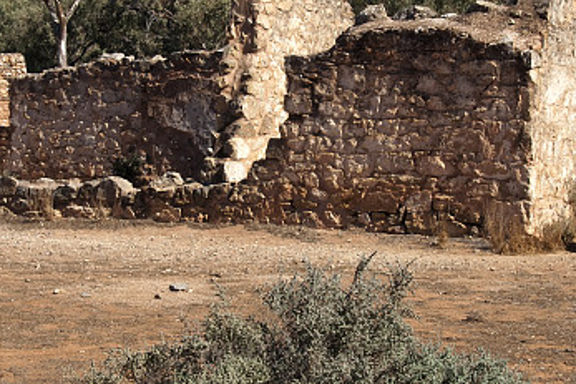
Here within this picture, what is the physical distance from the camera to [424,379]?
163 inches

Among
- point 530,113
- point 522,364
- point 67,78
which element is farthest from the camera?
point 67,78

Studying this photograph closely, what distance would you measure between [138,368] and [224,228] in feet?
30.1

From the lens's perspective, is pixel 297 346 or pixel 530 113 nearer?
pixel 297 346

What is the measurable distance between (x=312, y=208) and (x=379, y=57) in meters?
1.89

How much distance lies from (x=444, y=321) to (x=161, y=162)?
34.0 ft

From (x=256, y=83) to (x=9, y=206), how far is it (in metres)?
3.71

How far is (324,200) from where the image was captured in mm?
13418

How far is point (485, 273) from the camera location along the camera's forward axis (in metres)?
10.1

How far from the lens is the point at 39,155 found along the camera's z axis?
19.0 m

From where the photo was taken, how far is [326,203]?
13.4 metres

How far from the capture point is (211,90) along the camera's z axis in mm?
16962

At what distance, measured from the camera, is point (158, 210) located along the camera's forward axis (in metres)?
14.2

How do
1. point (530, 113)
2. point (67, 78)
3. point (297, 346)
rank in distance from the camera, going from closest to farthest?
point (297, 346)
point (530, 113)
point (67, 78)

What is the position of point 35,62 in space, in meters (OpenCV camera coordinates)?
(-8.30, -4.26, 39.02)

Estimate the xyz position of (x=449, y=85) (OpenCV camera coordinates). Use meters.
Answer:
(1.69, -1.11, 12.45)

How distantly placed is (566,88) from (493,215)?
1.76m

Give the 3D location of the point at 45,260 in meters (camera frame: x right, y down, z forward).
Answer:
(-2.26, 0.63, 11.10)

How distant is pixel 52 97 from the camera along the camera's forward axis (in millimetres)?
18784

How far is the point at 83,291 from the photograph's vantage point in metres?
9.20

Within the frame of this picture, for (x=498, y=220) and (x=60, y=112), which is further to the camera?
(x=60, y=112)

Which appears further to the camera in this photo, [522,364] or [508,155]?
[508,155]

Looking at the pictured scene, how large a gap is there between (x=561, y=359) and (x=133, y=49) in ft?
105
